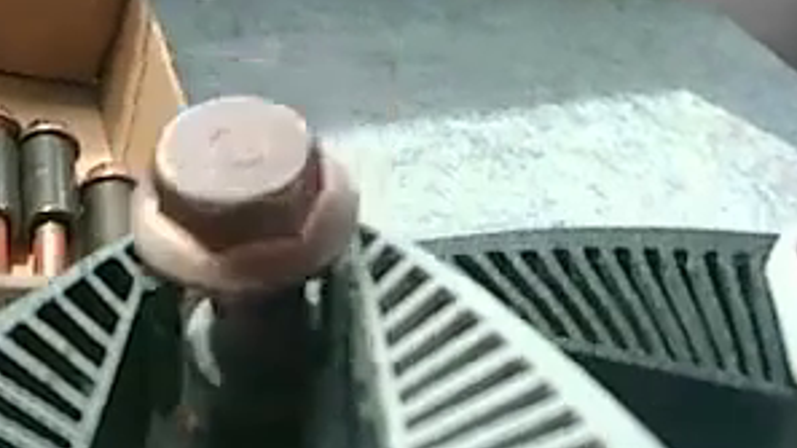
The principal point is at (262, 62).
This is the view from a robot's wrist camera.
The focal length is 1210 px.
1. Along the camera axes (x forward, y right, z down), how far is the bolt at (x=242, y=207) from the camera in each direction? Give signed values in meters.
(0.113, -0.002, 0.014)
